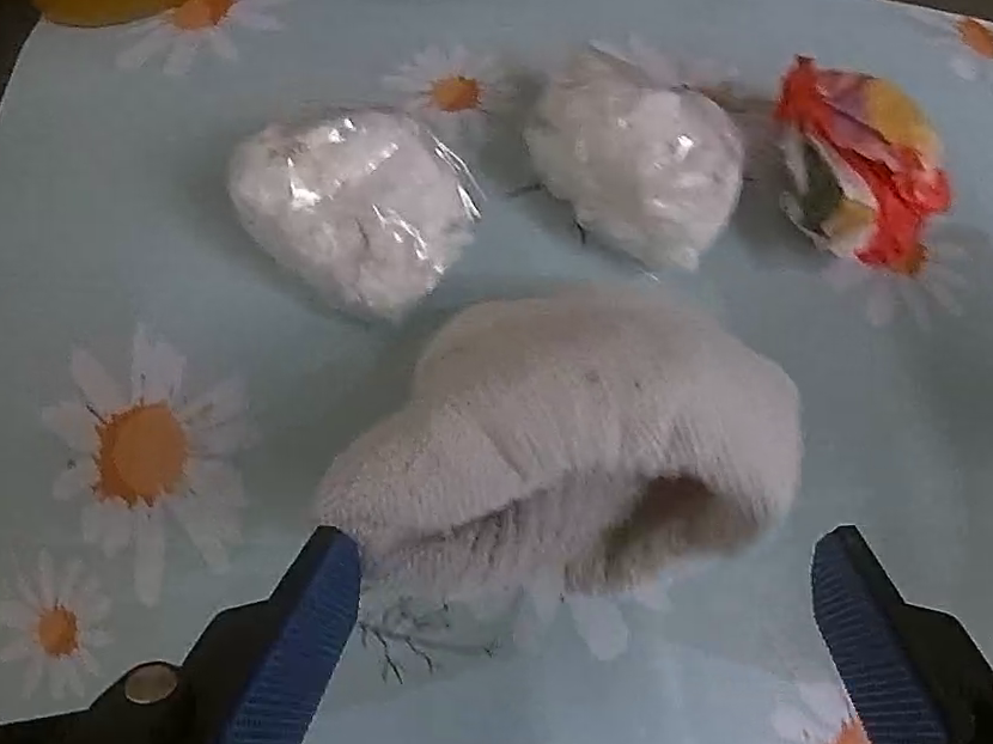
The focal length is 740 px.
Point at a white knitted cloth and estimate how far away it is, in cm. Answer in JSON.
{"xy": [603, 438], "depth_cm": 11.9}
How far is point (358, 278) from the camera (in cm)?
15.6
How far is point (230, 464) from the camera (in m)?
0.162
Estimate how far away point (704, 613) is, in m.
0.167
